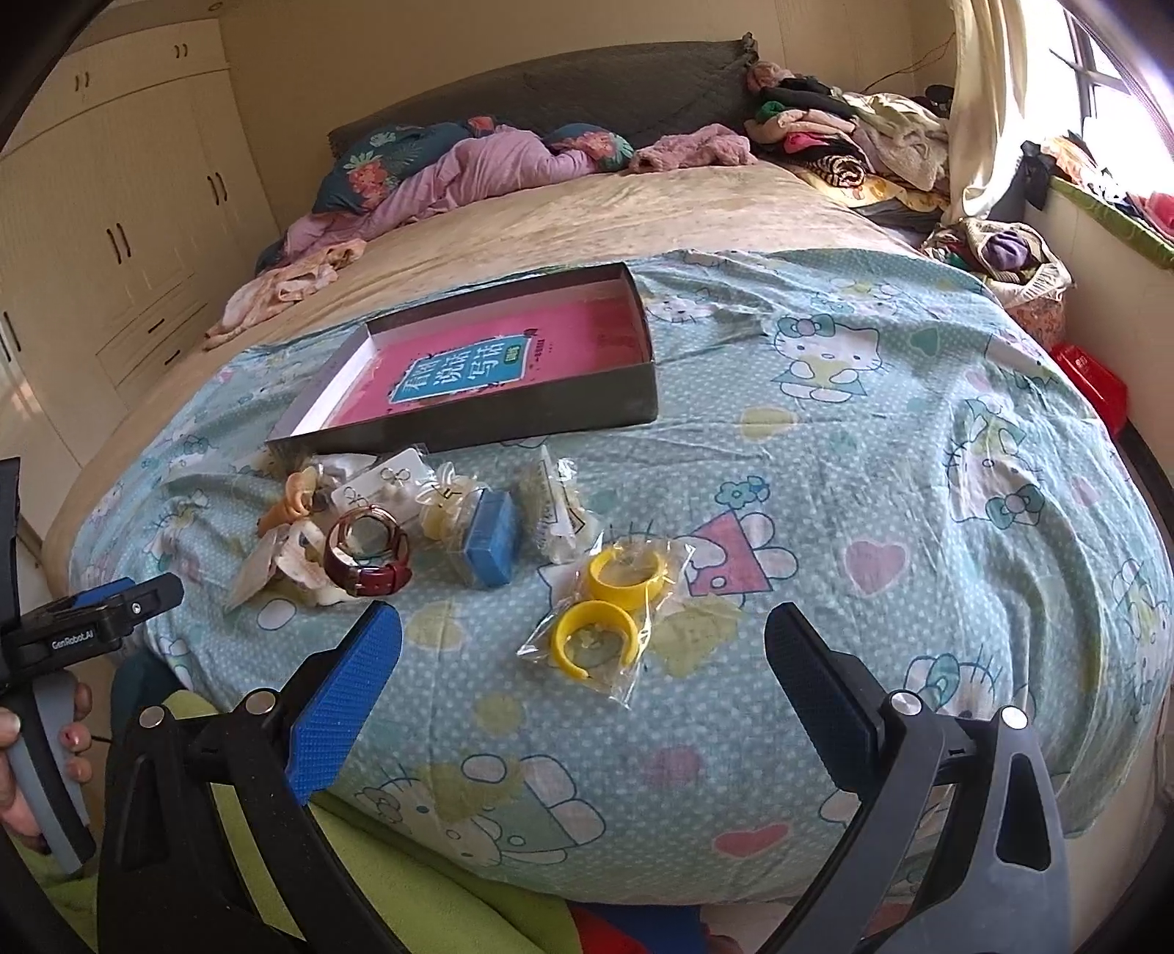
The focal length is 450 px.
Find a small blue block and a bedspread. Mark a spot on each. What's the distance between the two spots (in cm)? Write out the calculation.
Small blue block: pixel (491, 541), depth ≈ 20.9 cm
Bedspread: pixel (862, 445), depth ≈ 22.7 cm
Gap across the image ≈ 21.3 cm
Depth gap = 22.7 − 20.9 = 1.8 cm
Distance = √(gap across the image² + depth gap²) = √(21.3² + 1.8²) = 21.4 cm
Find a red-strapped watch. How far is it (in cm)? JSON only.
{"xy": [356, 577], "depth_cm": 19.2}
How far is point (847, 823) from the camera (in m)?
0.12
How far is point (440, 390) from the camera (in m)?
0.35
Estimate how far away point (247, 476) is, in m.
0.31
